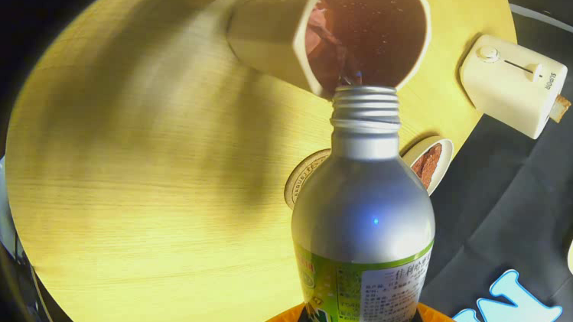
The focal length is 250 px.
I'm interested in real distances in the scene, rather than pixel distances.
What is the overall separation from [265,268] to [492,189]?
61.2cm

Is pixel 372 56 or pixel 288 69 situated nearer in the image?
pixel 288 69

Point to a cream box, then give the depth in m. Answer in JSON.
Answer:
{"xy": [516, 84], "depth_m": 0.244}

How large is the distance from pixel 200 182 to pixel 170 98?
0.102m

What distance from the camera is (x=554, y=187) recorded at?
0.366 meters

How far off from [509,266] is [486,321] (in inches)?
8.49

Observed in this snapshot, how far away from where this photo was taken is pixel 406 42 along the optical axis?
0.143 m

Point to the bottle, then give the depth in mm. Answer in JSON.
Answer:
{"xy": [361, 228], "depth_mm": 75}

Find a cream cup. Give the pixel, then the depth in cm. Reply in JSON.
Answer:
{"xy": [323, 30], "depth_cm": 20.6}

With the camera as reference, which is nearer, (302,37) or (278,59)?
(302,37)

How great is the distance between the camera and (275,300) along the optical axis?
426 mm

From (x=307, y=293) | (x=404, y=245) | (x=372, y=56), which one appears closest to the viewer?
(x=404, y=245)

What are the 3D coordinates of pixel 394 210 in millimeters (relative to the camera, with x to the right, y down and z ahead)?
(35, 18, 75)

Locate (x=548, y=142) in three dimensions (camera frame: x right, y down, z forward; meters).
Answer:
(0.673, -0.111, 0.398)

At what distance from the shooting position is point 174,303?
0.972ft

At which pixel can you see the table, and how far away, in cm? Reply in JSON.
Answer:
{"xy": [154, 213], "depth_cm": 23.7}

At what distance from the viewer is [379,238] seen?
7.3cm

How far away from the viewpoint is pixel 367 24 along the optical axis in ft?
0.536

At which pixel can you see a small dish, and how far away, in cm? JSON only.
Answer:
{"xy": [431, 161], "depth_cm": 43.5}

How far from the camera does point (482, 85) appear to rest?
0.974ft

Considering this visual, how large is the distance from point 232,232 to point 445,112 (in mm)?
417

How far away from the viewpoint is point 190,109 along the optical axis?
8.37 inches
